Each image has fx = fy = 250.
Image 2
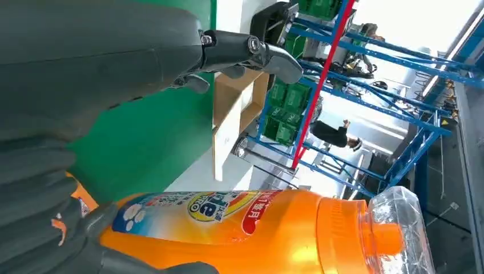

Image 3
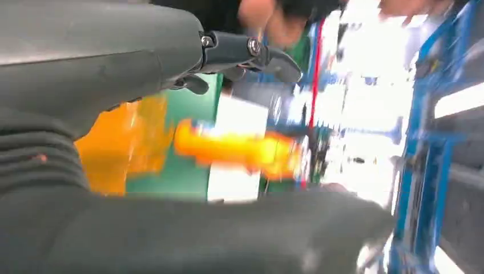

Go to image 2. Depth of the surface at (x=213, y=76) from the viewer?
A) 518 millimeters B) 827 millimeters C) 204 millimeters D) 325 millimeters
B

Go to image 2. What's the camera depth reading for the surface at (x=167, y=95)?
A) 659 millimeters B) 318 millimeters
A

